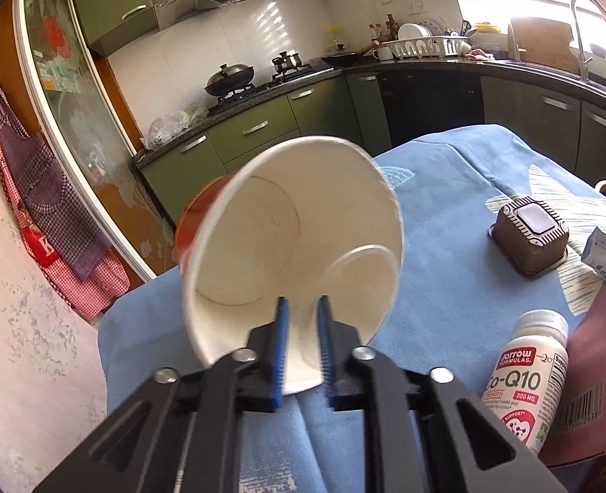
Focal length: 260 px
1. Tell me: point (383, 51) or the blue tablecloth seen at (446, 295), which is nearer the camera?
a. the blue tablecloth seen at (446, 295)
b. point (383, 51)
a
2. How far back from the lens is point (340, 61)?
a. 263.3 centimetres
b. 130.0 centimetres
b
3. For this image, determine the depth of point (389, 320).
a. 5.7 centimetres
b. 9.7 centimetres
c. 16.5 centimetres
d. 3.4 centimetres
c
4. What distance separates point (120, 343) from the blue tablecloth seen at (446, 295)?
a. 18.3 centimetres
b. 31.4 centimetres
b
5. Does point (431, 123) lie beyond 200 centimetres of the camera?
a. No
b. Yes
a
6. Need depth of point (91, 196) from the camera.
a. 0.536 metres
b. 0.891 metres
a
